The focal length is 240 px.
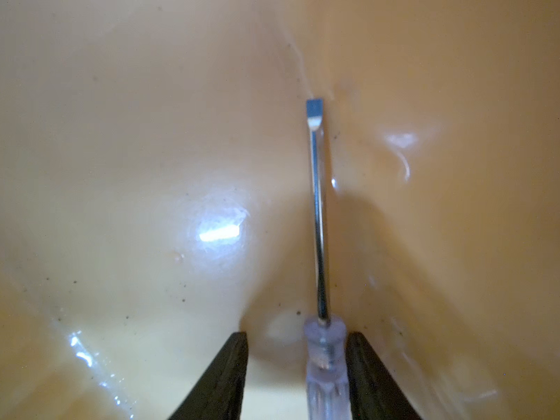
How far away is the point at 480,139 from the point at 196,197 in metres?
0.092

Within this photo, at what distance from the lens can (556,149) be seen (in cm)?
6.3

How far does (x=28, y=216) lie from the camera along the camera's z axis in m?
0.093

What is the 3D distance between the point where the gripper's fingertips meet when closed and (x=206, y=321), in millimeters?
36

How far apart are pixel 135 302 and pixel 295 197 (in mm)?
80

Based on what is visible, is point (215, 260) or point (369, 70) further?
point (215, 260)

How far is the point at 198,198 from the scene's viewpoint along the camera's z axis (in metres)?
0.085

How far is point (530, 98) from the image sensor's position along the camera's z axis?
0.063 m

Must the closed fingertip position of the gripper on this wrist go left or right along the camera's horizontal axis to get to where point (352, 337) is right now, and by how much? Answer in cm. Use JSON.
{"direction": "right", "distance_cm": 2.2}

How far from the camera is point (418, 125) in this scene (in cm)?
7.0

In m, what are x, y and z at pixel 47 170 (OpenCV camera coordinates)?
(-0.083, -0.013, 0.088)

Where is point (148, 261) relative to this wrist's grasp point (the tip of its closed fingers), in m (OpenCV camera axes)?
(-0.056, -0.032, 0.000)

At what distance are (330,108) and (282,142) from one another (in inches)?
0.70

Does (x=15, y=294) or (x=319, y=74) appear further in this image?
(x=15, y=294)

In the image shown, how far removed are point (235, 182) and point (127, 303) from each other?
7.0 centimetres

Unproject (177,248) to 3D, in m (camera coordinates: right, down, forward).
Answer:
(-0.038, 0.014, 0.091)

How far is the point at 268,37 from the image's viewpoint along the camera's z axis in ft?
0.224

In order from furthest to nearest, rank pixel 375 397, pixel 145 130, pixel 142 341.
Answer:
pixel 142 341 > pixel 145 130 > pixel 375 397

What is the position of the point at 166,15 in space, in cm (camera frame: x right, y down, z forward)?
(-3.2, -5.2, 6.9)

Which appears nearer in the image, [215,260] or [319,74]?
[319,74]

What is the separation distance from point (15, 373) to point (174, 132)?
10.4 centimetres

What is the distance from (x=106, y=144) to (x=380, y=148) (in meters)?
0.093

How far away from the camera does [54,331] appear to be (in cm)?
10.4

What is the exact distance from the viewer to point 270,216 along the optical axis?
0.084 metres

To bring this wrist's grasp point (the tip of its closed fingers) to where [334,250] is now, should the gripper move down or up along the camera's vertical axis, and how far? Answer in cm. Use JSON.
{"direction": "up", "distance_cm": 3.7}

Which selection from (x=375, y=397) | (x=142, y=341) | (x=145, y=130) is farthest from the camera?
(x=142, y=341)

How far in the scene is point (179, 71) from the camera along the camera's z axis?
74 millimetres
